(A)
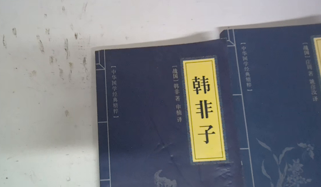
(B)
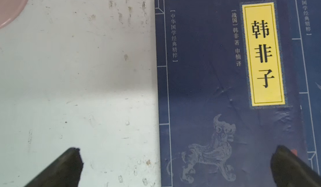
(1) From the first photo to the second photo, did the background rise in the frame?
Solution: Yes
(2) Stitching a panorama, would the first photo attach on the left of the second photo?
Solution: No
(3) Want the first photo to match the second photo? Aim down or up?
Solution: Down
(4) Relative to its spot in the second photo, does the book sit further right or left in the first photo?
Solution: Left
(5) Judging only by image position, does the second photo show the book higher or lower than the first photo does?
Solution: Higher
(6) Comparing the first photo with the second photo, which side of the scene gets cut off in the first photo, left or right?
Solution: Left
